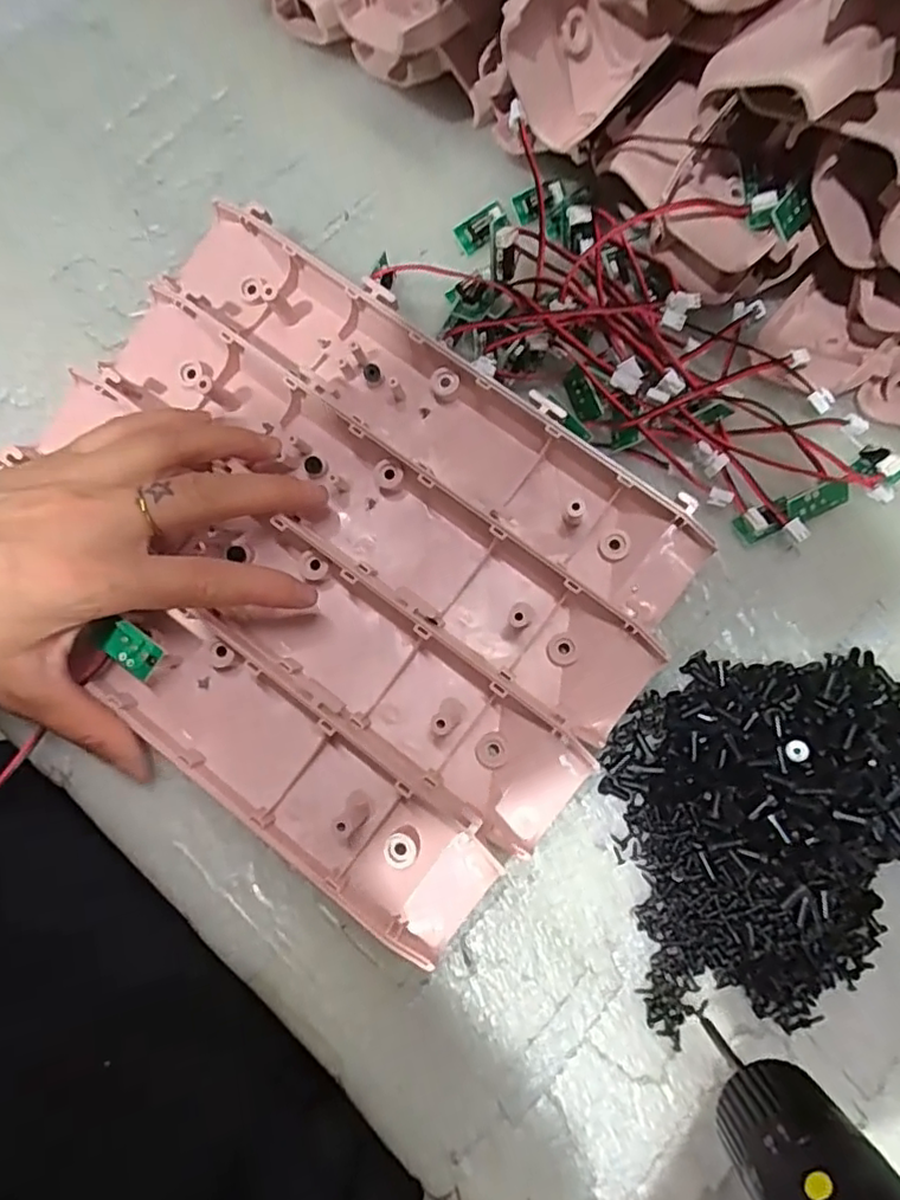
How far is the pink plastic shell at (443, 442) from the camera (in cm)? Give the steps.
Edges: (207, 237), (686, 589)
Physical span ≈ 26.4 cm
Span in pixels = √((686 − 207)² + (589 − 237)²) = 594 px
Focal length ≈ 670 px
Depth = focal length × physical span ÷ span in pixels = 670 × 26.4 ÷ 594 = 29.8 cm
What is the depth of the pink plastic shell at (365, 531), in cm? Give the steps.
Edges: (130, 337), (628, 703)
Physical span ≈ 26.9 cm
Span in pixels = √((628 − 130)² + (703 − 337)²) = 618 px
Depth = focal length × physical span ÷ span in pixels = 670 × 26.9 ÷ 618 = 29.2 cm
